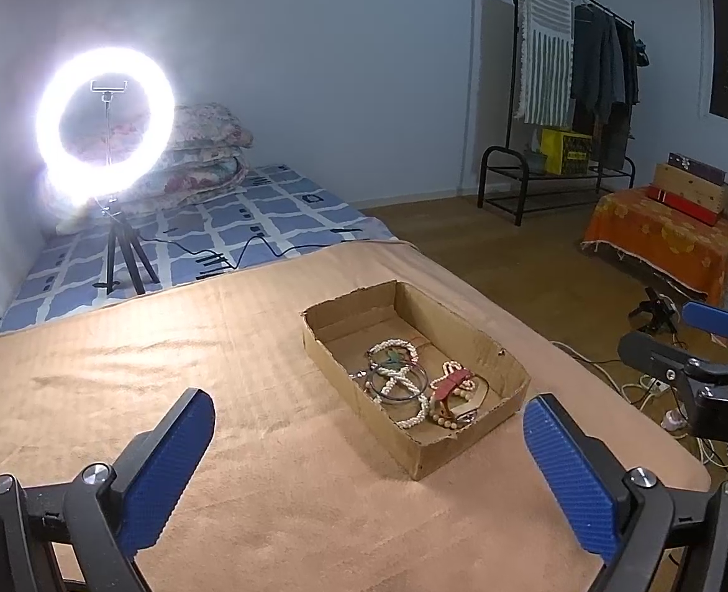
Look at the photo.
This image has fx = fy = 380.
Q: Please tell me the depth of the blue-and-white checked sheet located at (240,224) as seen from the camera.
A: 39.8 in
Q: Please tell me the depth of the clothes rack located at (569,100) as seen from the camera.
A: 73.3 in
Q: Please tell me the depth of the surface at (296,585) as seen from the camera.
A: 10.1 in
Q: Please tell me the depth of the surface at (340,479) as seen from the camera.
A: 14.0 in
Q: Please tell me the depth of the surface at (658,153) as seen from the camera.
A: 88.3 in
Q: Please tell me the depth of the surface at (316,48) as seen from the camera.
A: 60.4 in
